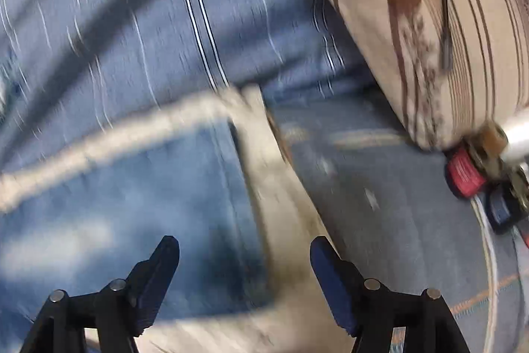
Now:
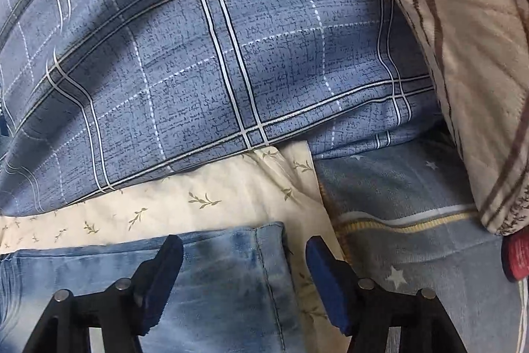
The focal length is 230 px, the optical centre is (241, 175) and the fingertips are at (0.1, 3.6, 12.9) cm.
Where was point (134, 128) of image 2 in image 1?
[131, 77]
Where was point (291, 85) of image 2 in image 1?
[245, 46]
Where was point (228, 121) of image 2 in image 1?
[200, 70]
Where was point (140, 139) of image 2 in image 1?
[135, 85]
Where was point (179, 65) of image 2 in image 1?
[166, 32]
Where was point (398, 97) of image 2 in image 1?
[333, 55]
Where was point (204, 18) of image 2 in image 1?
[184, 0]
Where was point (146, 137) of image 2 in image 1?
[140, 83]
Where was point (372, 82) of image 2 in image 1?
[308, 43]
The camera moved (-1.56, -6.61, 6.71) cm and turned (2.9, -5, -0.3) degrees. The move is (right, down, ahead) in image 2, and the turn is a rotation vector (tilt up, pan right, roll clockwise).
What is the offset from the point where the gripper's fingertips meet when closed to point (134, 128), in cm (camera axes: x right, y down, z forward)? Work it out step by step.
In image 1: (131, 77)
Lens distortion: too large to triangulate
Estimated depth ≈ 19.4 cm
Right of the camera ≈ -9.9 cm
Down from the camera ≈ -4.4 cm
From the fingertips = (right, down, depth) − fingertips = (-9.9, -4.4, 19.4) − (0.1, 3.6, 12.9) = (-10.0, -8.0, 6.5) cm
Between the fingers? no
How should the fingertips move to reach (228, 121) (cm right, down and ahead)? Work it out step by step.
In image 1: (200, 70)
Lens distortion: too large to triangulate
Estimated depth ≈ 18.8 cm
Right of the camera = (x − centre x) × depth ÷ focal length = (228 − 241) × 18.8 ÷ 230 = -1.1 cm
Down from the camera = (y − centre y) × depth ÷ focal length = (121 − 175) × 18.8 ÷ 230 = -4.4 cm
From the fingertips = (right, down, depth) − fingertips = (-1.1, -4.4, 18.8) − (0.1, 3.6, 12.9) = (-1.2, -8.0, 5.9) cm
Between the fingers? no
